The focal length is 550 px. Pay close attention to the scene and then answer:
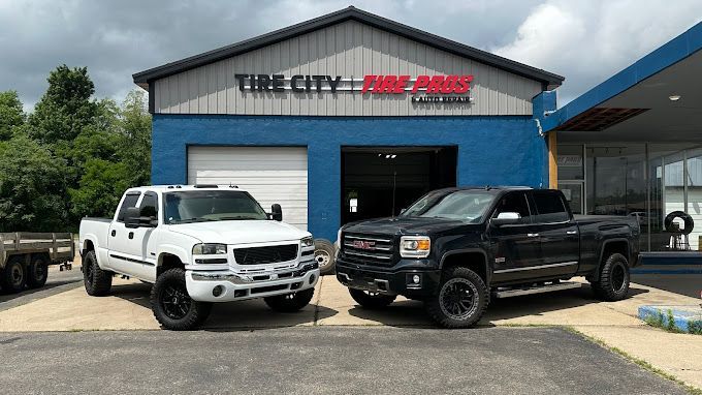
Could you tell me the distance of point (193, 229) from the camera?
7879 mm

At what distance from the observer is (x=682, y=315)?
25.3ft

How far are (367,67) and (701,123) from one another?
8953 millimetres

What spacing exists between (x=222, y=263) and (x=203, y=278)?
310 millimetres

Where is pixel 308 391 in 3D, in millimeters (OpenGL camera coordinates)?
(-393, -1777, -5078)

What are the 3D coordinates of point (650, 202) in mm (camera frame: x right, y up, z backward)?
(9736, -151, -17953)

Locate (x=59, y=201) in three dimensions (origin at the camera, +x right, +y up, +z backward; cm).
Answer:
(-2378, -29, -4509)

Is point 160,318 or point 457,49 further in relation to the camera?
point 457,49

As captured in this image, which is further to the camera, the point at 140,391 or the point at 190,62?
the point at 190,62

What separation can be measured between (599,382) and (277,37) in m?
12.3

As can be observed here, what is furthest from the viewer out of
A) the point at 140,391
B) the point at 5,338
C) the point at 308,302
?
the point at 308,302

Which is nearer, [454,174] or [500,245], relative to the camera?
[500,245]

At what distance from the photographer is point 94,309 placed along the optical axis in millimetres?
9477

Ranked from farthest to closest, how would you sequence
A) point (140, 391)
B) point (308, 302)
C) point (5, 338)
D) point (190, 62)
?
point (190, 62)
point (308, 302)
point (5, 338)
point (140, 391)

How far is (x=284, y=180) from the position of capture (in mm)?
15586

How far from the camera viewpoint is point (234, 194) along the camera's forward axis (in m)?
9.34

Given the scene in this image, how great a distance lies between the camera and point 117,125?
6134cm

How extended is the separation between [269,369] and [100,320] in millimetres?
4183

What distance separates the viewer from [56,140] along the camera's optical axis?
5866cm

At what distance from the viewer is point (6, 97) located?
6806 centimetres

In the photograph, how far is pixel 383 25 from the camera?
603 inches

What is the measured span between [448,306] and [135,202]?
5529 millimetres

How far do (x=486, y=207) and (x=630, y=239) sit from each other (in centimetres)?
359
